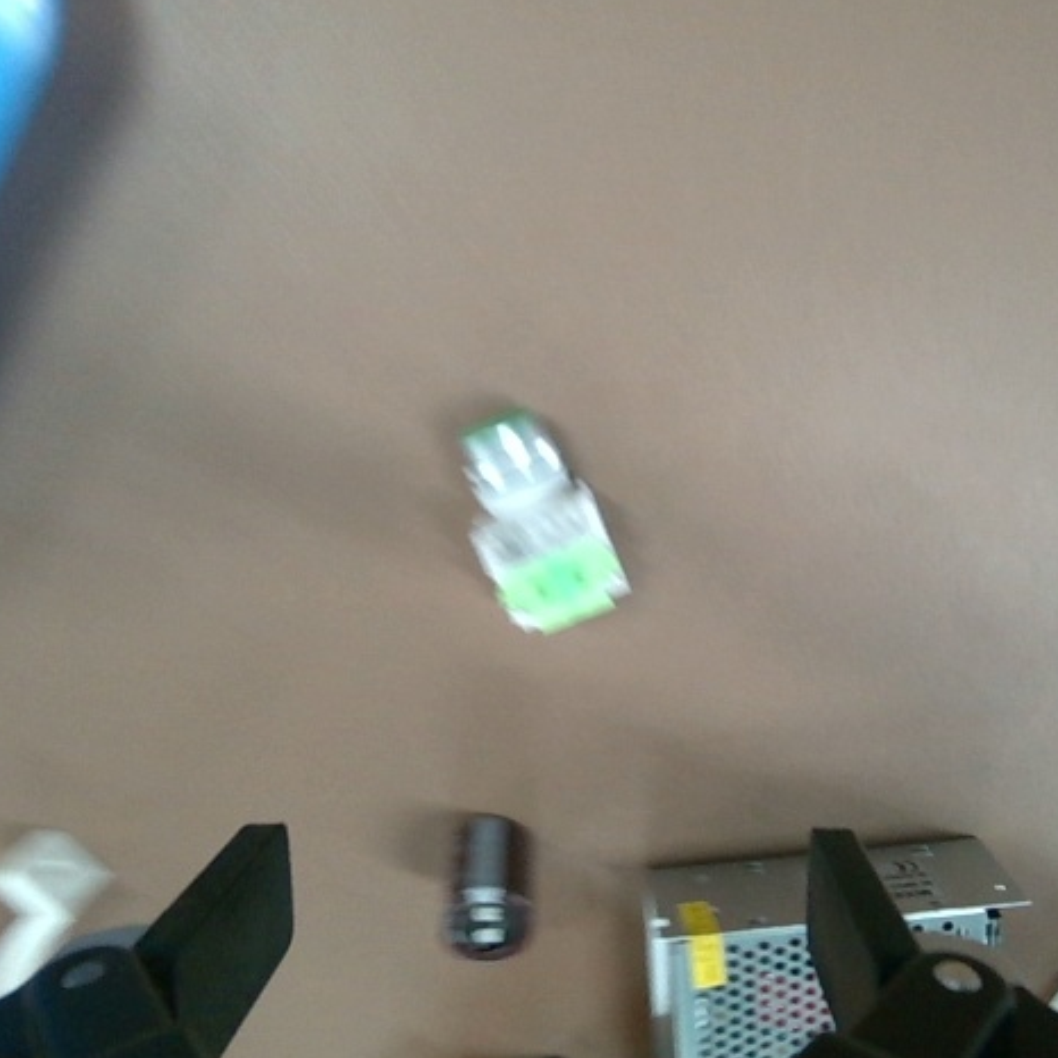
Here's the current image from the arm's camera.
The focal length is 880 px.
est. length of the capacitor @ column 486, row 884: 4.9 cm
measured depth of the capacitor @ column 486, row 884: 27.6 cm
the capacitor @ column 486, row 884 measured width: 2.6 cm
